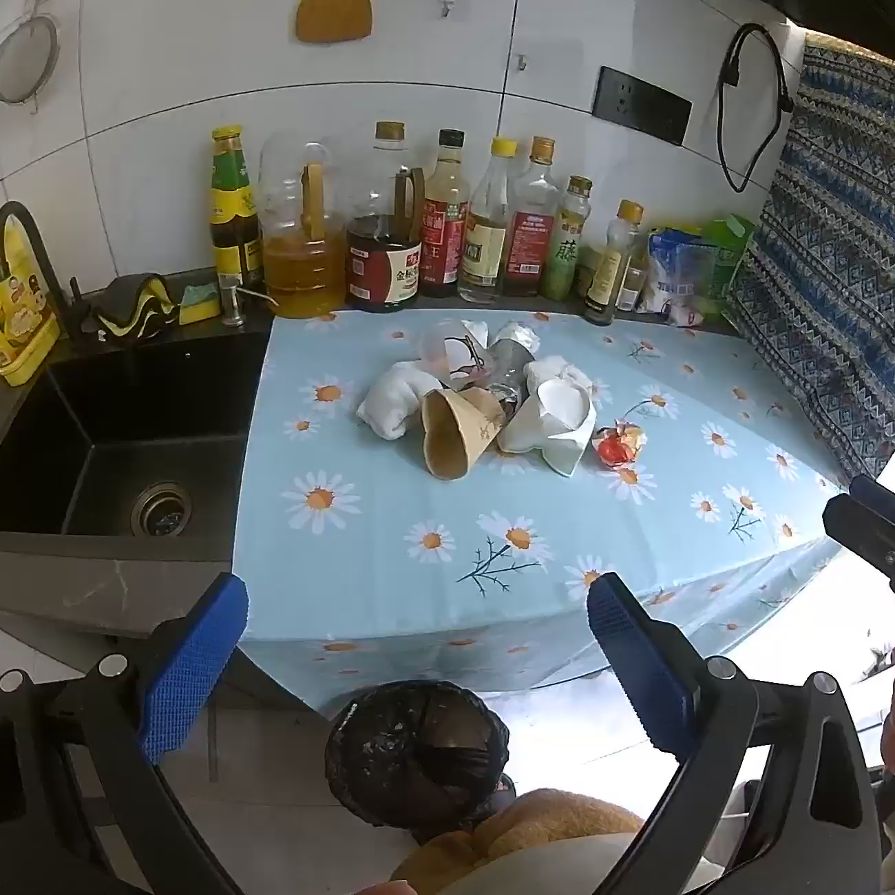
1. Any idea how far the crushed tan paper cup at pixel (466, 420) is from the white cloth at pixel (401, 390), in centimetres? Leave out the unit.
8
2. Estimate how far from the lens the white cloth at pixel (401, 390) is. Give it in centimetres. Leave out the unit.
40
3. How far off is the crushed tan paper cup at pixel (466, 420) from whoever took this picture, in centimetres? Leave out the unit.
35
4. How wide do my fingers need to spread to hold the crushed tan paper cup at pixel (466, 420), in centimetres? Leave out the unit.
6
